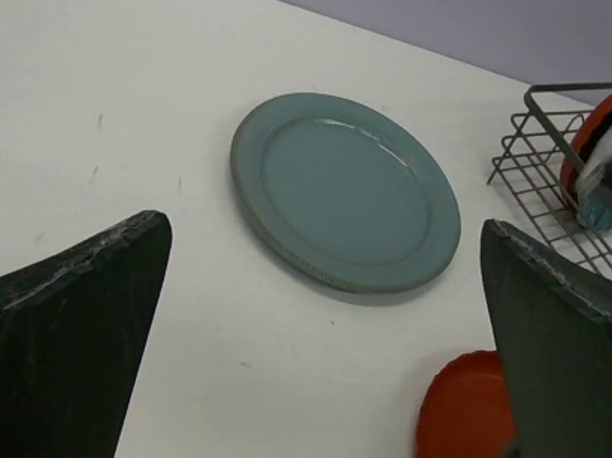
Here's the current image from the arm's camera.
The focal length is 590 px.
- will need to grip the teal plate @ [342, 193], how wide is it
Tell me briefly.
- 21.4 cm or so.
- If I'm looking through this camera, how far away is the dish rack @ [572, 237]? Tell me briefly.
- Roughly 62.8 cm.
